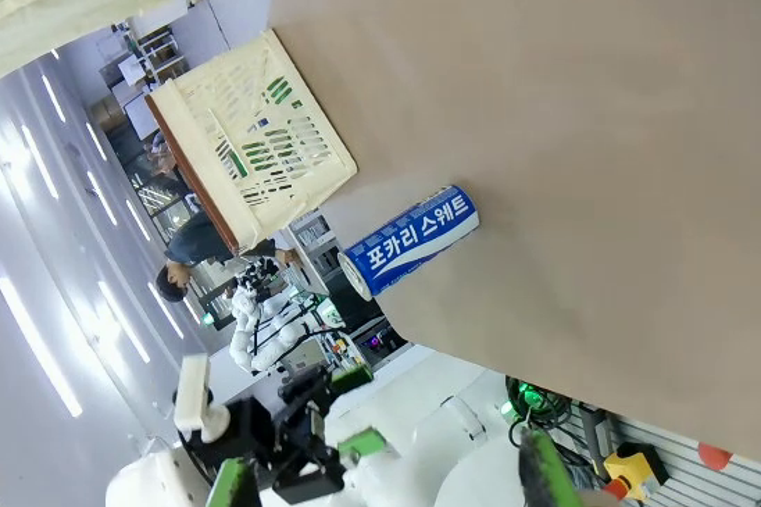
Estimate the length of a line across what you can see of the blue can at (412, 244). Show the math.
Real size ≈ 4.8 cm
Edges: (396, 218), (423, 261)
Apparent size = √((423 - 396)² + (261 - 218)²) = 51 px
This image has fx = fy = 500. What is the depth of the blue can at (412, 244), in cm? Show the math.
Distance from the camera = focal length · real size / apparent size = 500 · 4.8 / 51 = 47.1 cm
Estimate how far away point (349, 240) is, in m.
1.010
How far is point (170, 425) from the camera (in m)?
4.979
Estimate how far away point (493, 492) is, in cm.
222.8
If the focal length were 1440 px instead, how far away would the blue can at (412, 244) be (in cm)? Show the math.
Distance from the camera = focal length · real size / apparent size = 1440 · 4.8 / 51 = 135.5 cm
